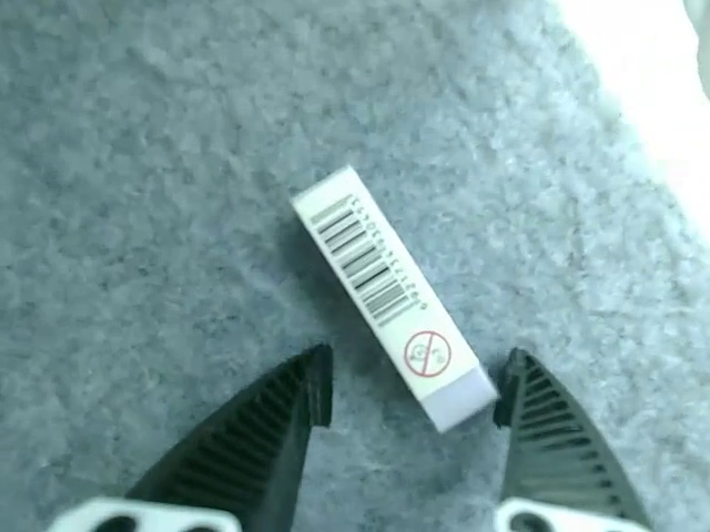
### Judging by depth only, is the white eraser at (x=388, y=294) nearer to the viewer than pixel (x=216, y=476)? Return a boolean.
false

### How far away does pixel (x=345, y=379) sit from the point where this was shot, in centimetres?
I'd say 12.2 centimetres.

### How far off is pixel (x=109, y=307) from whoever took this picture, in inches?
Pixel (x=109, y=307) sits about 4.7 inches away.

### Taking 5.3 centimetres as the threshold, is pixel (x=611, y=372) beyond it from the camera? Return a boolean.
true

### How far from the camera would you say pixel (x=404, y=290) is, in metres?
Depth: 0.107 metres.

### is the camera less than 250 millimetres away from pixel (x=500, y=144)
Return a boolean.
true

